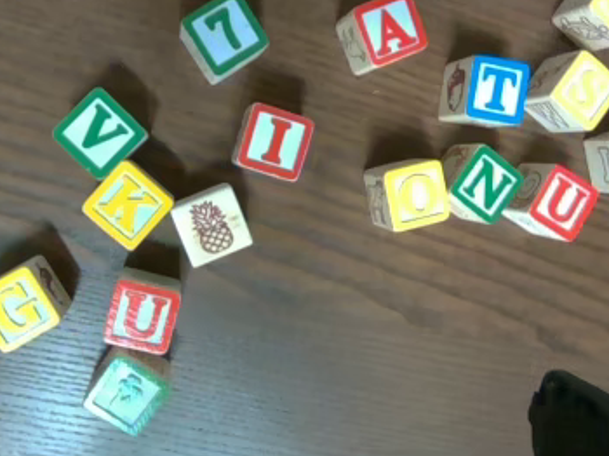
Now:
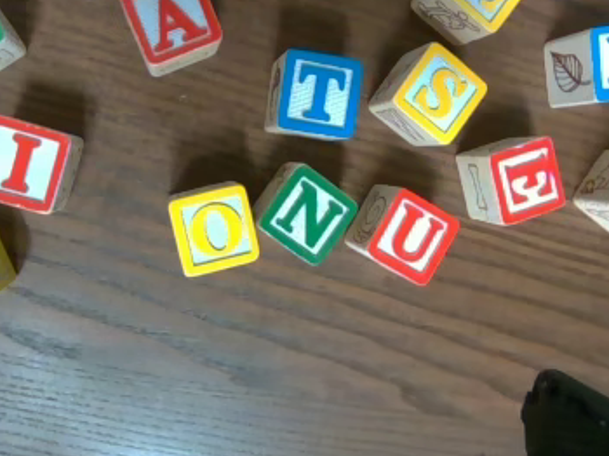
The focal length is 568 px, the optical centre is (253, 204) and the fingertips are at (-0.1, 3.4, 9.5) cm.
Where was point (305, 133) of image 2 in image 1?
[483, 120]
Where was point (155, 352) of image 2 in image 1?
[347, 296]
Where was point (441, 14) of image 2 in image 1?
[581, 27]
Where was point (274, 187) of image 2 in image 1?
[453, 162]
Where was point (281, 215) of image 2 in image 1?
[467, 184]
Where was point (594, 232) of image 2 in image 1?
out of view
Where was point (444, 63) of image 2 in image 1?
[591, 66]
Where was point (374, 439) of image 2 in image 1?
[513, 371]
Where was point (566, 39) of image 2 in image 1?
out of view
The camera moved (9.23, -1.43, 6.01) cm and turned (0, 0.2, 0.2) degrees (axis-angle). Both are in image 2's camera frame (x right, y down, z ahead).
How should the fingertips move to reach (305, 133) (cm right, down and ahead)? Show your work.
Match in image 1: (483, 120)
Lens distortion: small
Without the rotation = (483, 120) rotated by (0, -0.2, -0.2) degrees = (480, 119)
Parallax in x = 480 - 305 = 175 px
Pixels from centre = 480 - 253 = 227 px
Depth = (focal length × move right - pixels from centre × move ahead) / parallax = (568 × 9.23 - 227 × 6.01) / 175 = (5242.64 - 1364.27) / 175 = 3878.37 / 175 = 22.2 cm
Right of the camera = (x - centre x) × depth / focal length = (305 - 253) × 22.2 / 568 = 2.0 cm
Down from the camera = (y - centre y) × depth / focal length = (133 - 204) × 22.2 / 568 = -2.8 cm
Offset = (right, down, depth) - fingertips = (2.0, -2.8, 22.2) - (-0.1, 3.4, 9.5) = (2.1, -6.2, 12.7) cm
Would closing now pinch that exact spot? no
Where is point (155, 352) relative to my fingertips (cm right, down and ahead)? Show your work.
Match in image 1: (347, 296)
Lens distortion: small
Without the rotation = (347, 296) rotated by (0, -0.2, -0.2) degrees = (345, 296)
Parallax in x = 345 - 155 = 190 px
Pixels from centre = 345 - 253 = 92 px
Depth = (focal length × move right - pixels from centre × move ahead) / parallax = (568 × 9.23 - 92 × 6.01) / 190 = (5242.64 - 552.92) / 190 = 4689.72 / 190 = 24.7 cm
Right of the camera = (x - centre x) × depth / focal length = (155 - 253) × 24.7 / 568 = -4.3 cm
Down from the camera = (y - centre y) × depth / focal length = (352 - 204) × 24.7 / 568 = 6.4 cm
Offset = (right, down, depth) - fingertips = (-4.3, 6.4, 24.7) - (-0.1, 3.4, 9.5) = (-4.2, 3.0, 15.2) cm
Would closing now pinch that exact spot? no
